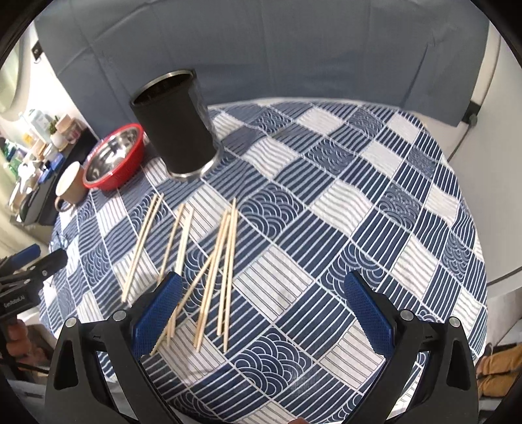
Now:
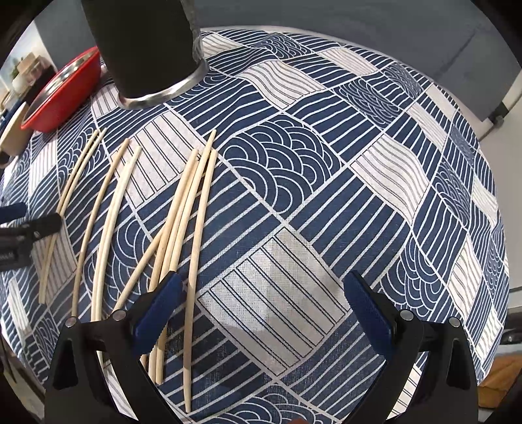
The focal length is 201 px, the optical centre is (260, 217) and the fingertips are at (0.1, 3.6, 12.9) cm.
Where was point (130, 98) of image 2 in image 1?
[177, 173]
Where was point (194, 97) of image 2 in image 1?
[219, 174]
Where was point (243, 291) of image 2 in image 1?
[254, 276]
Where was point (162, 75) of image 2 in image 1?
[196, 160]
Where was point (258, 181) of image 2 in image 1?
[259, 223]
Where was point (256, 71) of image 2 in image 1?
[254, 152]
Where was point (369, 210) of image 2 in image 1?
[320, 231]
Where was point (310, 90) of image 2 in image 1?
[288, 160]
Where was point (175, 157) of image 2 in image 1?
[215, 213]
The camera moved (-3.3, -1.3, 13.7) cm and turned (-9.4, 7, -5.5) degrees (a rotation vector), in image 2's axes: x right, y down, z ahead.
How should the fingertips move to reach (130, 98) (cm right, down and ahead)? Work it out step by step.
Same point in image 1: (177, 173)
Lens distortion: too large to triangulate
Depth by eye: about 15.3 cm
Right of the camera: about -13.9 cm
Down from the camera: about -12.8 cm
Offset = (right, down, depth) - fingertips = (-13.9, -12.8, 15.3) - (0.1, 3.6, 12.9) = (-14.0, -16.4, 2.4) cm
Would the fingertips close on that exact spot? no
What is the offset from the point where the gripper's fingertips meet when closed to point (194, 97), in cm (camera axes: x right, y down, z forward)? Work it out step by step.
Same point in image 1: (219, 174)
Lens distortion: too large to triangulate
Depth by eye: about 16.5 cm
Right of the camera: about -6.5 cm
Down from the camera: about -11.9 cm
Offset = (right, down, depth) - fingertips = (-6.5, -11.9, 16.5) - (0.1, 3.6, 12.9) = (-6.6, -15.5, 3.6) cm
Would the fingertips close on that exact spot? no
